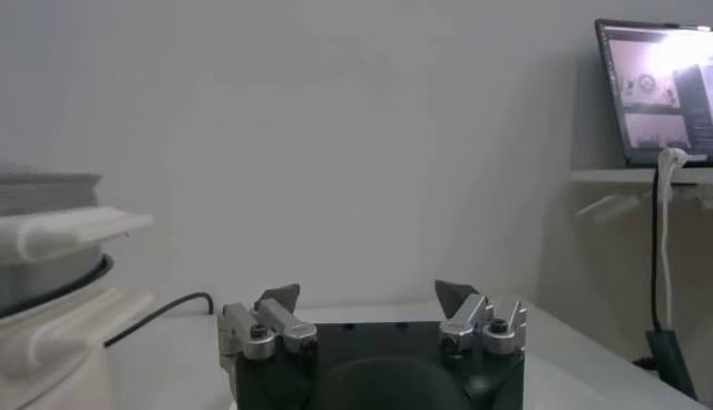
**How far is point [39, 257] away from point [286, 97]? (Unit: millimetres)**
about 447 millimeters

**the depth at point [39, 257]? (Unit: millimetres)**
about 183 millimeters

**What is the depth value of point [150, 289]? (Unit: millimetres)**
about 572 millimeters

**Point [111, 17] is how far from point [439, 125]? (Unit: millimetres)**
about 523 millimeters

**How far does the camera sit from point [642, 138]? (Unit: millimetres)**
about 589 millimeters

